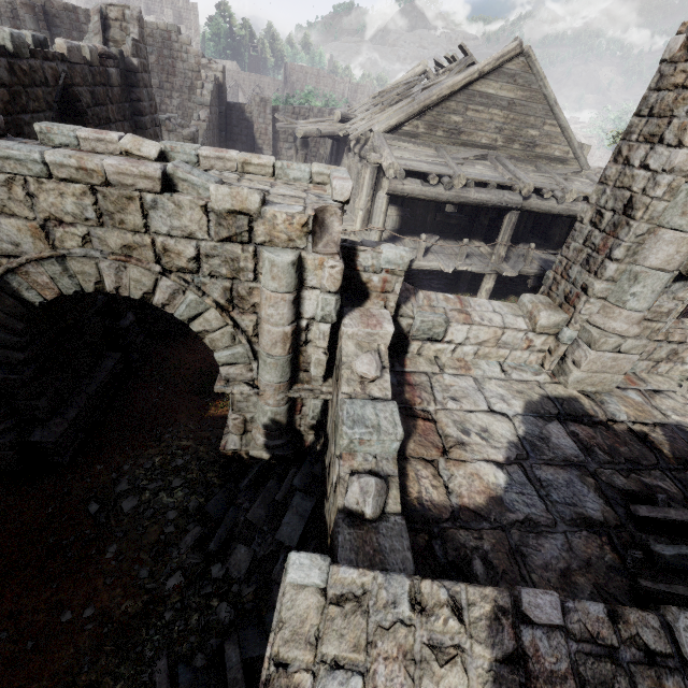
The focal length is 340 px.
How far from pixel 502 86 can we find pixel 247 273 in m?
12.2

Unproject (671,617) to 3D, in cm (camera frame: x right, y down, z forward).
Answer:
(224, 187, 235)

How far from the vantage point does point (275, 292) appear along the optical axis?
14.6ft

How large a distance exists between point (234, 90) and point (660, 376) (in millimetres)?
76466

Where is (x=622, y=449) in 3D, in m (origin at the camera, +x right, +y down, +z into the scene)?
(4.46, 1.69, 5.50)

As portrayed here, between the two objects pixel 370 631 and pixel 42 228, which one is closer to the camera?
pixel 370 631

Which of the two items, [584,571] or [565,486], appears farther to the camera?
[565,486]

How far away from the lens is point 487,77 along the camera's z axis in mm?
11211

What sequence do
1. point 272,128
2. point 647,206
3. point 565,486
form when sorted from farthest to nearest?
1. point 272,128
2. point 647,206
3. point 565,486

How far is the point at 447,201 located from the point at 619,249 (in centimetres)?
621

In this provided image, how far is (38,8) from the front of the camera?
63.6 ft

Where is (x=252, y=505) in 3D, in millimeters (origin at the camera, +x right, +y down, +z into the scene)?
(-1488, 2620, 5570)

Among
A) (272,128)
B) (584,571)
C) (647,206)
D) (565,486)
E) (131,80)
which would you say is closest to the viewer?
(584,571)

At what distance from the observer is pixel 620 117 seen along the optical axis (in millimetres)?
49969

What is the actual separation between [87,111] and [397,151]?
8.37m

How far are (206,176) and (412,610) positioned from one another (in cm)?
463

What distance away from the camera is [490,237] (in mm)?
14141

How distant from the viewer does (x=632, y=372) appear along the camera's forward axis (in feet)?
24.6

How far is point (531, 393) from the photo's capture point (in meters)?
6.34

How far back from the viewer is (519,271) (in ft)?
39.6

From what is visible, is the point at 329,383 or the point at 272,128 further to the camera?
the point at 272,128

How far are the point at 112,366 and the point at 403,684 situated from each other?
7.63 m

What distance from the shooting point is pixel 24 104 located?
6.25m
